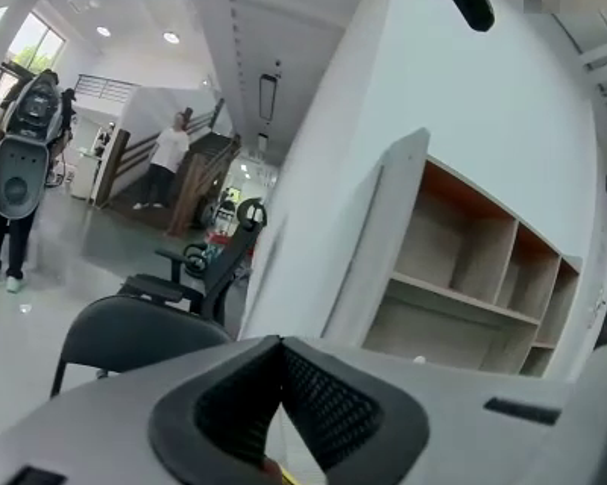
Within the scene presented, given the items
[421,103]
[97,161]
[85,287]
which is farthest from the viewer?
[97,161]

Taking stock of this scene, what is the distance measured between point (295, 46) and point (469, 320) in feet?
9.31

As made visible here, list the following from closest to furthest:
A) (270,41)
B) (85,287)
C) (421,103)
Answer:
(421,103) → (85,287) → (270,41)

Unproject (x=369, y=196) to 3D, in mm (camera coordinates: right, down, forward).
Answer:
(146, -101, 491)

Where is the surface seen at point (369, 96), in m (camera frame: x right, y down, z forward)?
(0.159, -0.336, 0.465)

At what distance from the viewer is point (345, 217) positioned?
48.7 cm

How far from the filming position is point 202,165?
3286 millimetres

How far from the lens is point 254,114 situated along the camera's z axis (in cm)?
389.2

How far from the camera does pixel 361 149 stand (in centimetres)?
47.8

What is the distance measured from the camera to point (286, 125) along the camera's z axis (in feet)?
13.04

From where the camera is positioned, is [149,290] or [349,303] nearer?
[349,303]

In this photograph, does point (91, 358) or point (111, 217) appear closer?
point (91, 358)

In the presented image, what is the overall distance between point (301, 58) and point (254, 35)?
1.986 feet

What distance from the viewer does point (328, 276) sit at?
491 mm

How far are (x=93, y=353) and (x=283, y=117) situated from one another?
416.3 cm

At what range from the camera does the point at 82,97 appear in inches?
105.46

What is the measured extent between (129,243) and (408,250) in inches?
125.80

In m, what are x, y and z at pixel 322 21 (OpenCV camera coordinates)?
(0.226, -2.042, 1.597)

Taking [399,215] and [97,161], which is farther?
[97,161]

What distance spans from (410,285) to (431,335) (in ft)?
1.00

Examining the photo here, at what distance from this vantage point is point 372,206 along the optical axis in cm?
48.5

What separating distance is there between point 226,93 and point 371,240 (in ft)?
13.00

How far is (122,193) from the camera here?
3.38 m
